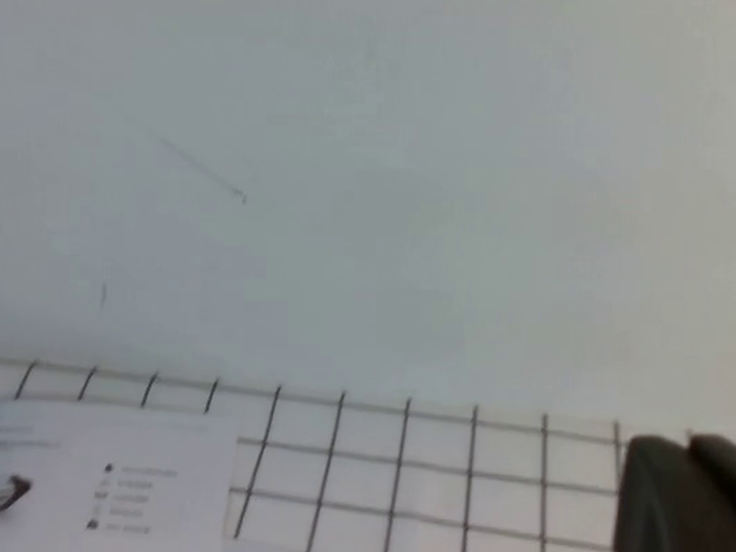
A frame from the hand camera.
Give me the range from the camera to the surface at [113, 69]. It's about 42.9 centimetres away.
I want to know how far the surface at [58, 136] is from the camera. Maybe 46.9 centimetres.
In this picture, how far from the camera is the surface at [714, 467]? It's 10.5 centimetres away.
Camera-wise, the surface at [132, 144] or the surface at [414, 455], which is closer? I'd say the surface at [132, 144].
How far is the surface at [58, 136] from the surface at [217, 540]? Roughly 26.9 centimetres in a straight line.
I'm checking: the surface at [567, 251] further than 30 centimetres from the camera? yep
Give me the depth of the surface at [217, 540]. Estimated at 53.7 centimetres.
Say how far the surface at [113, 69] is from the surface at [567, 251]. About 26.6 centimetres, straight-line.
